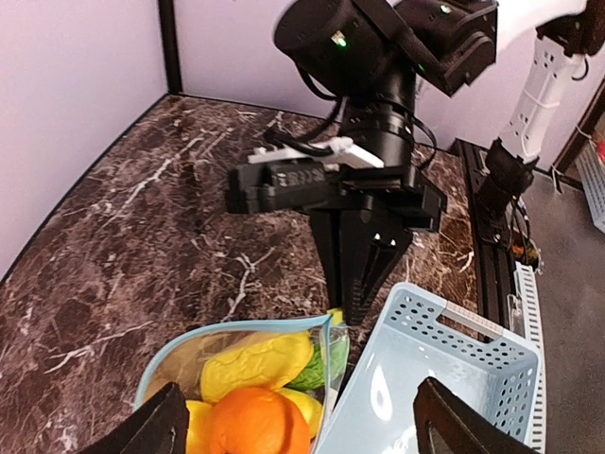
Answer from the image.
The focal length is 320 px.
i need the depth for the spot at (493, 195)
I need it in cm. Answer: 49.6 centimeters.
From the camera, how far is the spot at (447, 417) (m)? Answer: 0.067 meters.
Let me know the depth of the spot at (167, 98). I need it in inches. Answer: 27.7 inches.
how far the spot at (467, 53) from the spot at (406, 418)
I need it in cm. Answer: 36.4 centimeters.
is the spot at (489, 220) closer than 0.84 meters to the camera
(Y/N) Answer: Y.
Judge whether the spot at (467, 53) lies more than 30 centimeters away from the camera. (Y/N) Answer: N.
